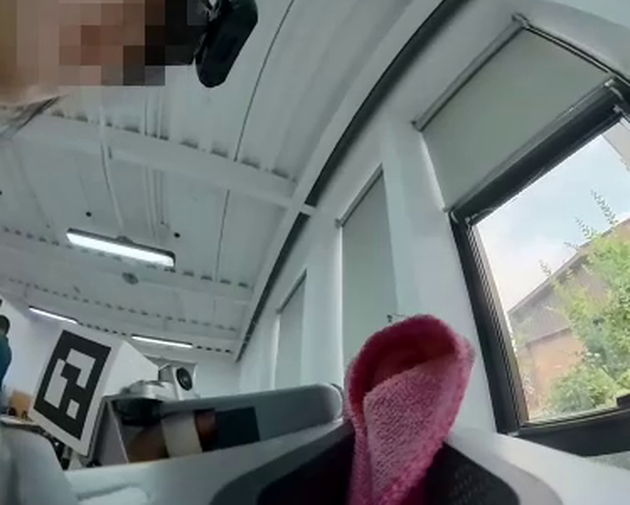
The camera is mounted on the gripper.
> Report the depth value at the surface at 305,211. Tell me briefly.
2.1 meters from the camera.
> How much distance lies between the surface at 322,298 and the surface at 319,157, point to point? Tell me briefly.
Around 0.9 meters, point to point.
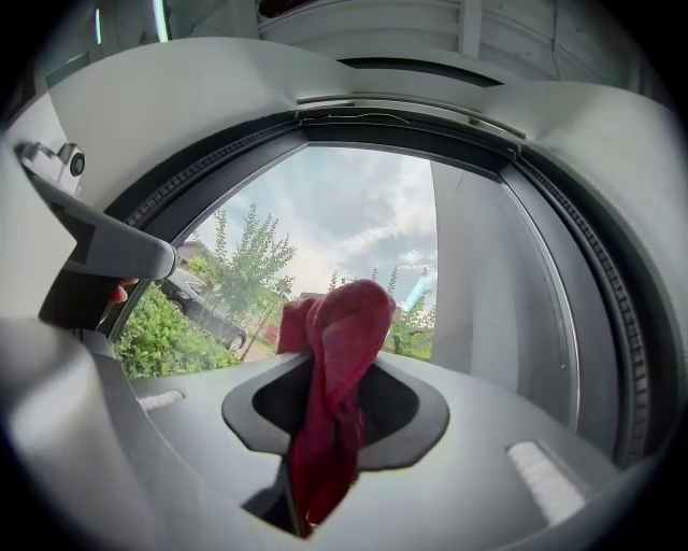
> Report the depth value at the surface at 478,168. Tell me briefly.
0.3 meters from the camera.
> How much distance lies between the surface at 246,167 and the surface at 211,194, point to point? Tell me briefly.
Around 0.1 meters, point to point.
